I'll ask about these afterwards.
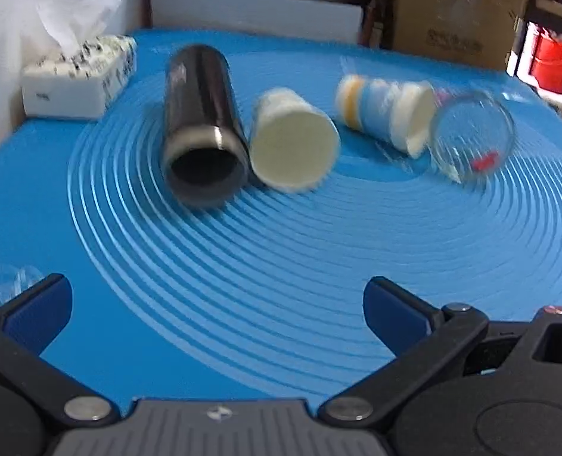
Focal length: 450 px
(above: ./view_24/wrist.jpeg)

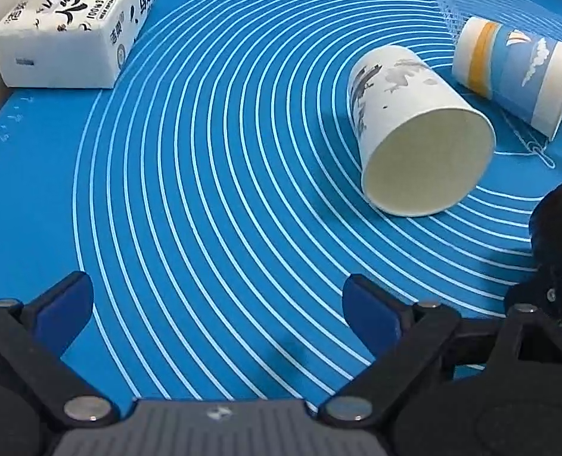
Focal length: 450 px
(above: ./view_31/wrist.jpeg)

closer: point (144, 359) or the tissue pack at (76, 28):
point (144, 359)
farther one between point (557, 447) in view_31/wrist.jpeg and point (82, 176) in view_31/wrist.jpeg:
point (82, 176) in view_31/wrist.jpeg
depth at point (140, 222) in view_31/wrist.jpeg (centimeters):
22
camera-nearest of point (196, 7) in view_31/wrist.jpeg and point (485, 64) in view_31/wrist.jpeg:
point (485, 64) in view_31/wrist.jpeg
